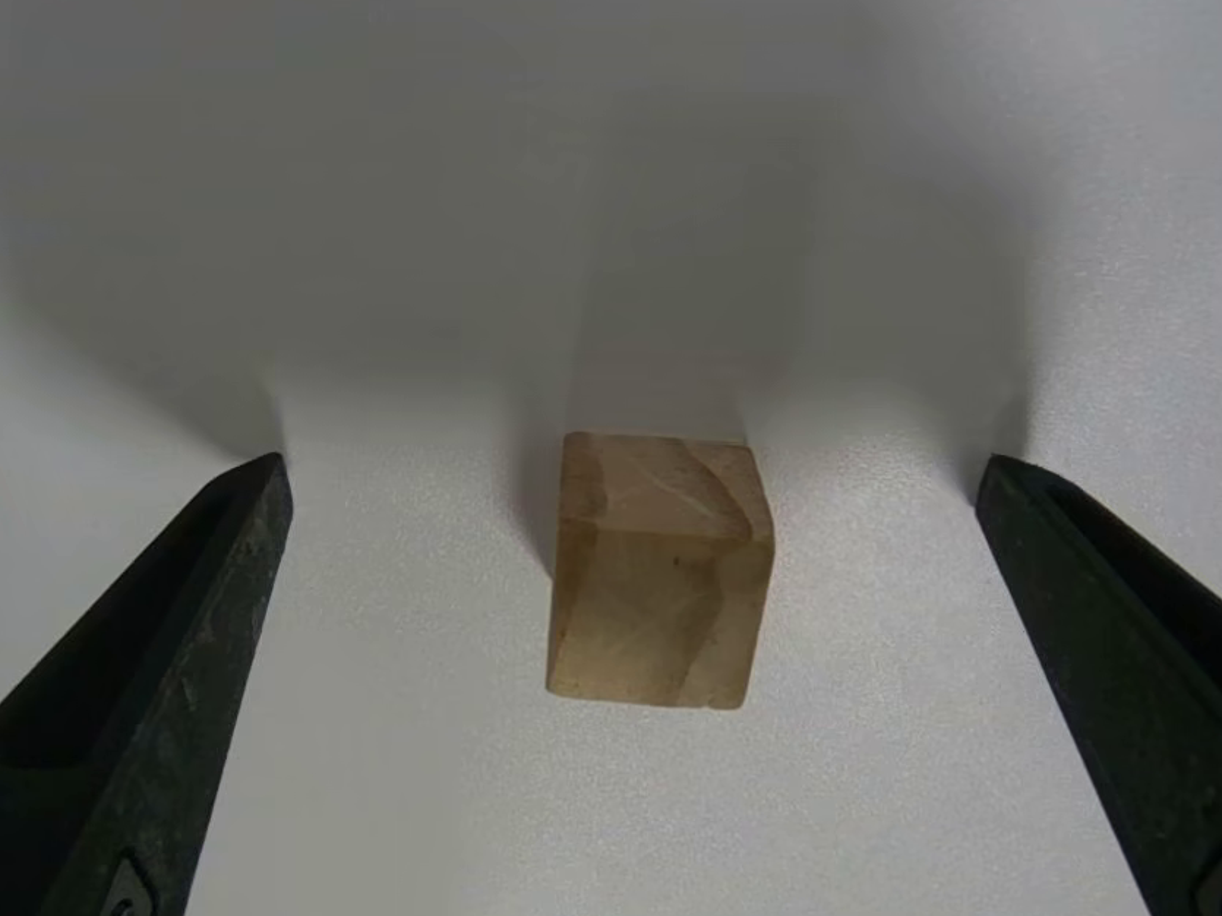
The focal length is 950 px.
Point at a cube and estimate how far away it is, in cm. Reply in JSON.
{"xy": [657, 575], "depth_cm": 11.0}
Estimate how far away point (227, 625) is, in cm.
10.1
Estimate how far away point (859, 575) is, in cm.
14.0
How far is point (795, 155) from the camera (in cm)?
11.2
